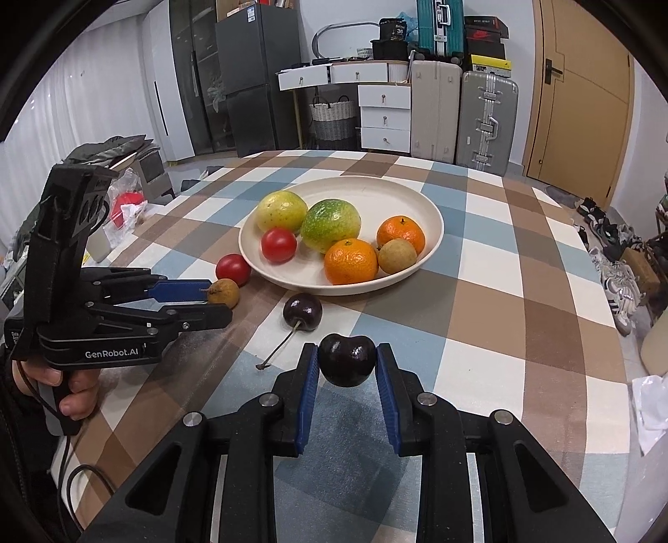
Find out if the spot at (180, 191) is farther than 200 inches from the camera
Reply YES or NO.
NO.
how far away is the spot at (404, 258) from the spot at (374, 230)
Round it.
4 inches.
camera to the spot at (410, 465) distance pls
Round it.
5 inches.
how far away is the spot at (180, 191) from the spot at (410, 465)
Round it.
97 inches.
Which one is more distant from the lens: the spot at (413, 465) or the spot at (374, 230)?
The spot at (374, 230).
